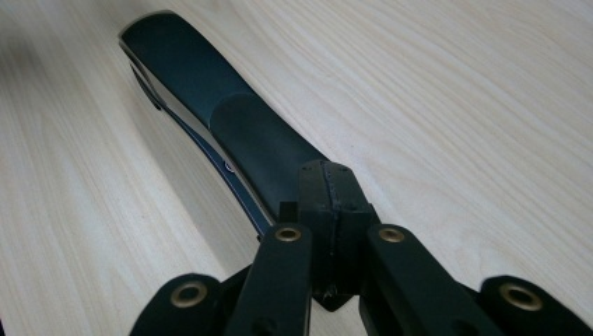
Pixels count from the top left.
The surface at column 86, row 168 sits 22.1 cm from the camera.
The handle near column 211, row 91 sits 17.3 cm from the camera.
The surface at column 97, row 130 sits 23.4 cm from the camera.
